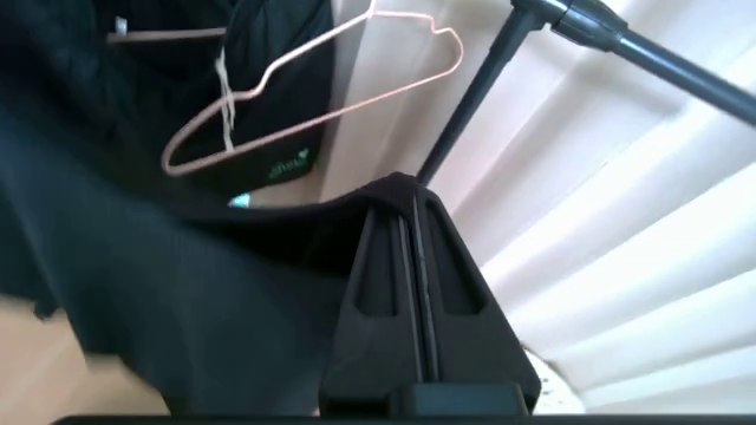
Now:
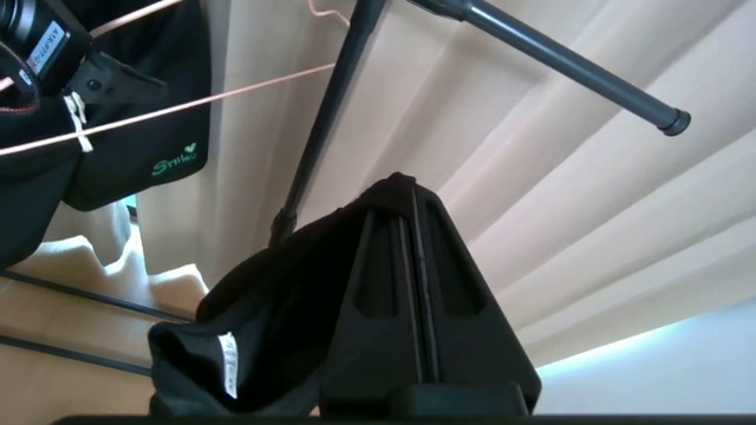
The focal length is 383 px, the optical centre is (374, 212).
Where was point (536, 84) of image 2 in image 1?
[667, 116]
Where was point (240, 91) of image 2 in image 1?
[353, 108]
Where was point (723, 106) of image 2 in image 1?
out of view
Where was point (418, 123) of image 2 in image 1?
[527, 149]
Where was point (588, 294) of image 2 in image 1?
[703, 354]
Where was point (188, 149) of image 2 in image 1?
[301, 154]
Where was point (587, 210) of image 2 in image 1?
[713, 258]
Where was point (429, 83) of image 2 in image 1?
[545, 109]
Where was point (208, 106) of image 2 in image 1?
[326, 119]
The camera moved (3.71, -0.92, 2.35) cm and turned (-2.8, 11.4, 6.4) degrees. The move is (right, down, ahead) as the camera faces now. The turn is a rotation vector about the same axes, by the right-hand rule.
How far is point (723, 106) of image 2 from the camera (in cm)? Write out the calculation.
Same point in image 1: out of view, so can't triangulate
Estimated depth ≈ 51.0 cm
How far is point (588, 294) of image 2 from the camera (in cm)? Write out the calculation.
Same point in image 1: (703, 354)
Lens distortion: small
With the camera's turn undone = (703, 354) rotated by (2.8, -11.4, -6.4) degrees = (596, 288)
Shift in x = 596 - 588 = 8 px, too small to triangulate
Estimated depth ≈ 92.6 cm
